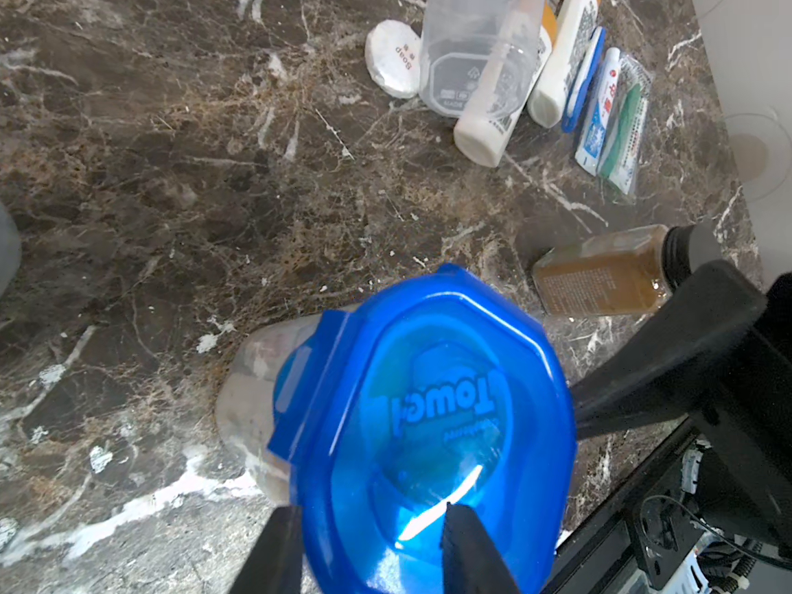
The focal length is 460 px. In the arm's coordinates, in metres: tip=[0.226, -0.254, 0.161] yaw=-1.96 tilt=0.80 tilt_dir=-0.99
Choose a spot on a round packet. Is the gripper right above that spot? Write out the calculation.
Round packet: at (391, 57)
Going straight down, the gripper lands at: (355, 523)
Gap right in the image ≈ 0.094 m
Gap up in the image ≈ 0.206 m
Image right, in the arm's axes = (cos(yaw), sin(yaw)) = (cos(-1.96), sin(-1.96)) = (-0.379, -0.925)
Image up, in the arm's axes = (-sin(yaw), cos(yaw)) = (0.925, -0.379)
Move = gap right × image right + gap up × image up = 0.094 × (-0.379, -0.925) + 0.206 × (0.925, -0.379) = (0.155, -0.165) m
Goal = tip + move = (0.226, -0.254) + (0.155, -0.165) = (0.381, -0.419) m
Distance to move = √(0.155² + (-0.165)²) = 0.226 m
Lined up (within 0.02 m)? 0.226 ≥ 0.02, so no
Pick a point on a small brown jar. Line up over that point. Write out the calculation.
Small brown jar: at (602, 274)
Going straight down, the gripper lands at: (355, 523)
Gap right in the image ≈ 0.226 m
Gap up in the image ≈ 0.081 m
Image right, in the arm's axes = (cos(yaw), sin(yaw)) = (cos(-1.96), sin(-1.96)) = (-0.379, -0.925)
Image up, in the arm's axes = (-sin(yaw), cos(yaw)) = (0.925, -0.379)
Move = gap right × image right + gap up × image up = 0.226 × (-0.379, -0.925) + 0.081 × (0.925, -0.379) = (-0.011, -0.240) m
Goal = tip + move = (0.226, -0.254) + (-0.011, -0.240) = (0.215, -0.494) m
Distance to move = √((-0.011)² + (-0.240)²) = 0.240 m
Lined up before moving (within 0.02 m)? 0.240 ≥ 0.02, so no
